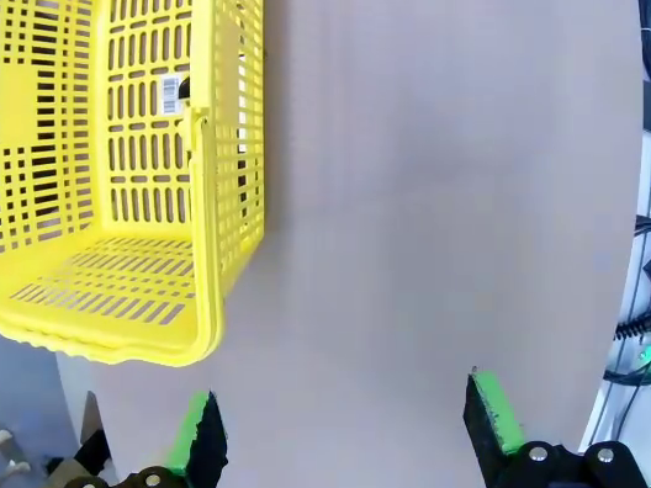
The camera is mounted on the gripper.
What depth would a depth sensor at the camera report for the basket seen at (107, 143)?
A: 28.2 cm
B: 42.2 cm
B
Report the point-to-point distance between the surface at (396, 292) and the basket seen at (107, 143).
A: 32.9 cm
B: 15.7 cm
A
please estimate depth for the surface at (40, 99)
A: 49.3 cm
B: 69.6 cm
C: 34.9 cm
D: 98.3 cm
C
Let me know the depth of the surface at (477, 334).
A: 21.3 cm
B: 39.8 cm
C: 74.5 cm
B
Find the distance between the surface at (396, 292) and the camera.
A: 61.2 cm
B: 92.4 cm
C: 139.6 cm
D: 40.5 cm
D
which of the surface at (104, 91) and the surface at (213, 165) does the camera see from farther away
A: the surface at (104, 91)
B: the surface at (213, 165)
A
